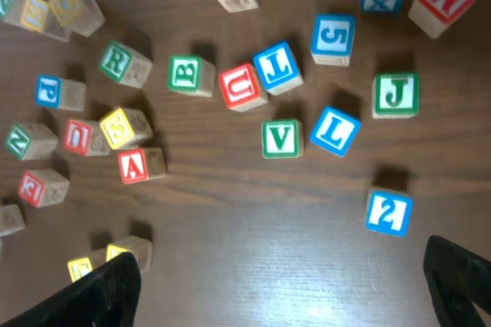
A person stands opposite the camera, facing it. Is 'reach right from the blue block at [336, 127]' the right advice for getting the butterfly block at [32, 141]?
yes
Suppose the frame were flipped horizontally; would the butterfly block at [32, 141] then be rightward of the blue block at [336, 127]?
yes
